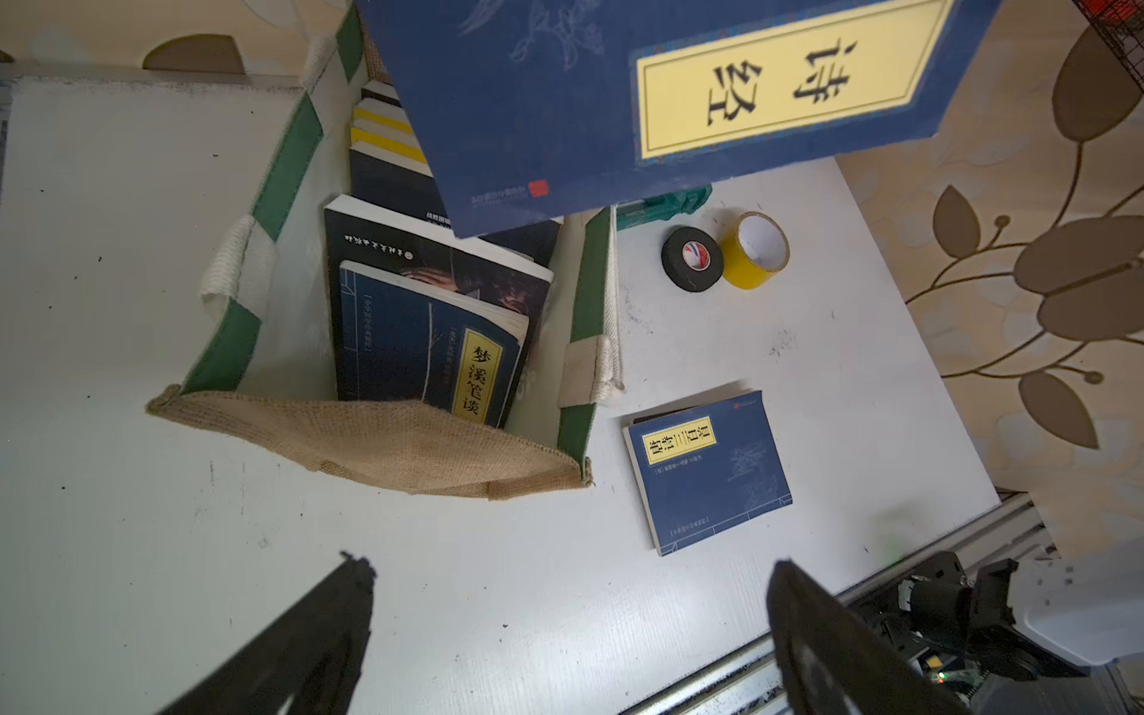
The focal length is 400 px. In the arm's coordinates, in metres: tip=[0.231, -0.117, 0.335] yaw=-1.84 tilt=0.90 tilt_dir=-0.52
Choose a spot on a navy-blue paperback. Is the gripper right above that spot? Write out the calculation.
Navy-blue paperback: pixel (556, 112)
Going straight down, the gripper lands at: (469, 545)
Offset right in the image: about -0.007 m (as if seen from straight overhead; perspective puts the point's pixel right of the landing spot)
Offset up in the image: about 0.137 m
Image right, in the arm's axes = (cos(yaw), sin(yaw)) = (cos(-1.84), sin(-1.84)) = (-0.266, -0.964)
Image up, in the arm's axes = (-sin(yaw), cos(yaw)) = (0.964, -0.266)
Move = offset right * image right + offset up * image up = -0.007 * (-0.266, -0.964) + 0.137 * (0.964, -0.266) = (0.134, -0.030) m
Goal = tip + move = (0.231, -0.117) + (0.134, -0.030) = (0.365, -0.147) m
Length of the move = sqrt(0.134^2 + (-0.030)^2) = 0.137 m
Lined up (within 0.02 m)? 0.137 >= 0.02, so no
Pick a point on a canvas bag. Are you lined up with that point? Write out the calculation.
Canvas bag: pixel (372, 440)
Going straight down, the gripper lands at: (469, 545)
Offset right in the image: about -0.067 m
Offset up in the image: about 0.051 m
Image right, in the arm's axes = (cos(yaw), sin(yaw)) = (cos(-1.84), sin(-1.84)) = (-0.266, -0.964)
Image up, in the arm's axes = (-sin(yaw), cos(yaw)) = (0.964, -0.266)
Move = offset right * image right + offset up * image up = -0.067 * (-0.266, -0.964) + 0.051 * (0.964, -0.266) = (0.067, 0.051) m
Goal = tip + move = (0.231, -0.117) + (0.067, 0.051) = (0.298, -0.066) m
Length of the move = sqrt(0.067^2 + 0.051^2) = 0.084 m
Lined up (within 0.02 m)? 0.084 >= 0.02, so no
